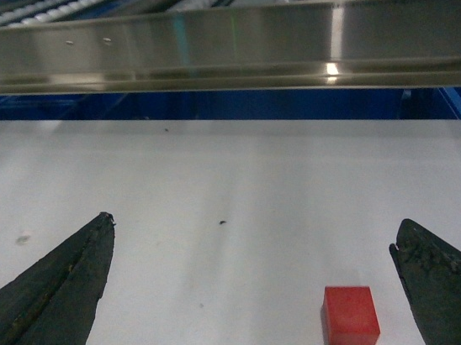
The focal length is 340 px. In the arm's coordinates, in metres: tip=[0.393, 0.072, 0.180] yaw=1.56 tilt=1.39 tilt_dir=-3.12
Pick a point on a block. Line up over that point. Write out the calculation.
Block: at (350, 313)
Going straight down, the gripper lands: below the picture
Offset right in the picture ≈ 0.056 m
Offset up in the picture ≈ 0.047 m
Picture right, in the arm's axes = (cos(yaw), sin(yaw)) = (cos(1.56), sin(1.56)) = (0.011, 1.000)
Picture up, in the arm's axes = (-sin(yaw), cos(yaw)) = (-1.000, 0.011)
Move = offset right × picture right + offset up × picture up = 0.056 × (0.011, 1.000) + 0.047 × (-1.000, 0.011) = (-0.046, 0.057) m
Target = tip + move = (0.393, 0.072) + (-0.046, 0.057) = (0.347, 0.129) m
Distance to move = √((-0.046)² + 0.057²) = 0.073 m
Already lined up (within 0.02 m)? 0.073 ≥ 0.02, so no
